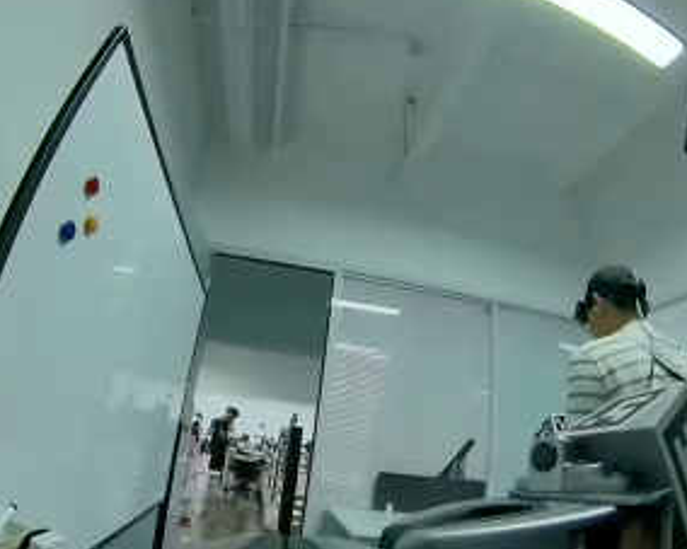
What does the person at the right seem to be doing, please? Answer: They seem to be using a headset worn over their eyes, perhaps to operate equipment.
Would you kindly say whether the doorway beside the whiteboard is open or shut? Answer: The doorway is open, showing another room beyond it.
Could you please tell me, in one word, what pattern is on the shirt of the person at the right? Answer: Striped
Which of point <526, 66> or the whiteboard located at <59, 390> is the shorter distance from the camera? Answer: The whiteboard located at <59, 390>.
